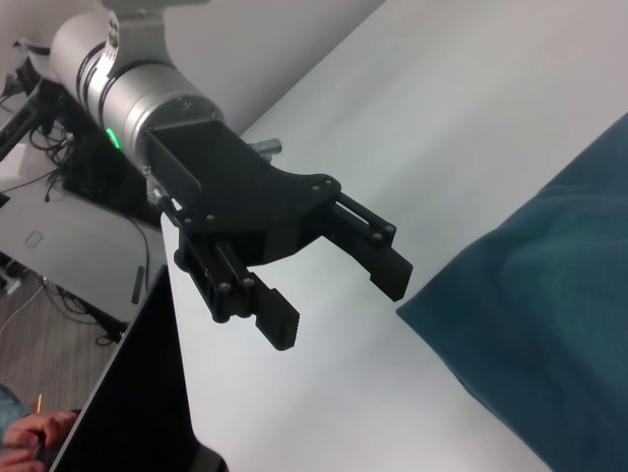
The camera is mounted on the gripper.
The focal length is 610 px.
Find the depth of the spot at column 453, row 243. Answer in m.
Approximately 0.397 meters
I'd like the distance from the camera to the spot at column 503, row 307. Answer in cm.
Approximately 33.5 centimeters
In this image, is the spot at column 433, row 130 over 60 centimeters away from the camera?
Nope
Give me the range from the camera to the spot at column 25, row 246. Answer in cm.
Approximately 173.2 centimeters
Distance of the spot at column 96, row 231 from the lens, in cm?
Approximately 180.7 centimeters
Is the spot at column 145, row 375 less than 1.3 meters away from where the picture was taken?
Yep
